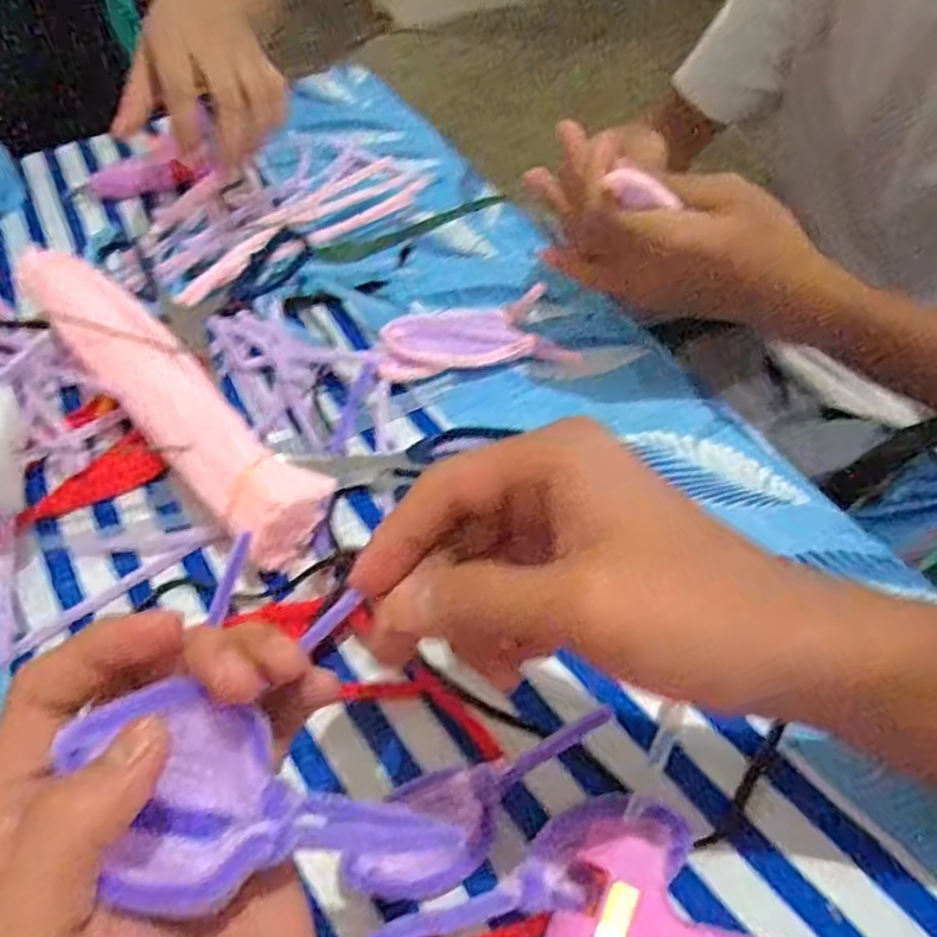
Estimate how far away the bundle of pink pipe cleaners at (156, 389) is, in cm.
45.6
